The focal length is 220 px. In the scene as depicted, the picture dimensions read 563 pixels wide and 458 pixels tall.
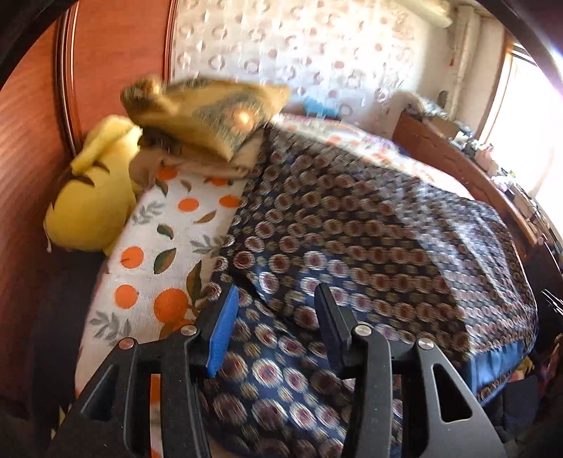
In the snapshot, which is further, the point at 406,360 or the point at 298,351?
the point at 298,351

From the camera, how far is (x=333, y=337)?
7.6 cm

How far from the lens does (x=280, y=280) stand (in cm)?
13.9

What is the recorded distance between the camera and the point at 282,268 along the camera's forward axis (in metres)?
0.146

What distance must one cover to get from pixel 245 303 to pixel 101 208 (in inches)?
15.82

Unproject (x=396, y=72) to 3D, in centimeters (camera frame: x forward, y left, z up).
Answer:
(134.6, -111.3, 152.7)

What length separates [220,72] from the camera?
1.448 meters

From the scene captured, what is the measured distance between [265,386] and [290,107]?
2.062 m

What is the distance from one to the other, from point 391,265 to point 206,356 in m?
0.156

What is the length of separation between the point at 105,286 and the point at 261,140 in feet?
0.734

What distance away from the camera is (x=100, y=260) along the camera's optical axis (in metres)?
0.369

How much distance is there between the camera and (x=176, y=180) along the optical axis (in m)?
0.209

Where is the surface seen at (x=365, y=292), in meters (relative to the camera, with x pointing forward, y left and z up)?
(0.145, -0.065, -0.040)

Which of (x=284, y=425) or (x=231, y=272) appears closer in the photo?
(x=284, y=425)

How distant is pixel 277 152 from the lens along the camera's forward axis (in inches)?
9.17

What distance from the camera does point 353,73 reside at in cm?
144.1

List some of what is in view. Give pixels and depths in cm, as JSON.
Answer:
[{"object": "orange-print sheet", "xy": [168, 246], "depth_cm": 15.5}, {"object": "patterned garment", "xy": [352, 239], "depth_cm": 17.6}]

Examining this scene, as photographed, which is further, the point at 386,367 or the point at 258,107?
the point at 258,107
